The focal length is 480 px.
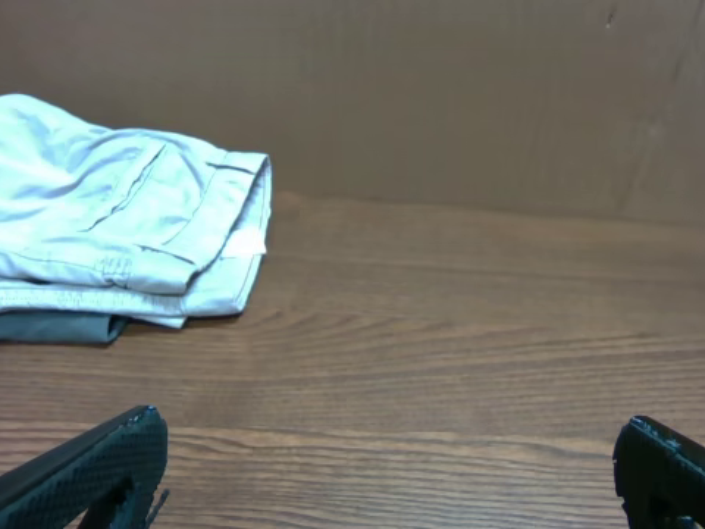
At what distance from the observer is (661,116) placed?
0.545m

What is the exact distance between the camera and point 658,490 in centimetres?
7.7

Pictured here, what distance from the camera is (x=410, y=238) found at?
52.7 cm

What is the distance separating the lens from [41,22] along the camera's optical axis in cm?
52.6

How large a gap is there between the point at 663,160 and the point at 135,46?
639mm

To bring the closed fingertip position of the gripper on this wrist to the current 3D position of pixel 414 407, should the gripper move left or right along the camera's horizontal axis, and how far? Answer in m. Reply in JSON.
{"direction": "right", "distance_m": 0.035}

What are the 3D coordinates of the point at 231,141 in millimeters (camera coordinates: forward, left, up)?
(583, 143, 146)

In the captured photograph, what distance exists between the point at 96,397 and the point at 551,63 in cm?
53.7

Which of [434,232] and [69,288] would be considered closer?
[69,288]

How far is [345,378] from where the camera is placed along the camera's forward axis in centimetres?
34.0

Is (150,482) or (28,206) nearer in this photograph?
(150,482)

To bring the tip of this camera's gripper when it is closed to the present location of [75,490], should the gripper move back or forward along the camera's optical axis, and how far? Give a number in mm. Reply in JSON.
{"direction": "back", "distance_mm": 22}

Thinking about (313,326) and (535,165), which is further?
(535,165)

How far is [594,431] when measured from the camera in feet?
1.004

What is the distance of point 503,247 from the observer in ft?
1.716

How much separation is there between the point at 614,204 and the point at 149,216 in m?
0.557

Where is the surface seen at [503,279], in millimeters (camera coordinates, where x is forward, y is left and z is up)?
(464, -150, -15)

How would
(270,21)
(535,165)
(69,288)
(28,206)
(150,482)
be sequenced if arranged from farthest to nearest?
(535,165), (270,21), (28,206), (69,288), (150,482)

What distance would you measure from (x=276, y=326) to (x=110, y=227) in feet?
0.524

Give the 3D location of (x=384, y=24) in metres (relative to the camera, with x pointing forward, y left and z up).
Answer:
(0.508, -0.035, 0.257)

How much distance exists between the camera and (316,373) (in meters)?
0.342

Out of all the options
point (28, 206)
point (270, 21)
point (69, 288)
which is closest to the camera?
point (69, 288)

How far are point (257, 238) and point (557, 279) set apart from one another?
299 mm

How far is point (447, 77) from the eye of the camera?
53.3 cm

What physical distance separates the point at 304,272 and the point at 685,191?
0.519 metres

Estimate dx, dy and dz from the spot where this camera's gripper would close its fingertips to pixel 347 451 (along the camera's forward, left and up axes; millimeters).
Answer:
(192, 10, -78)

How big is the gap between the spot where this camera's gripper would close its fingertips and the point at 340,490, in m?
0.193
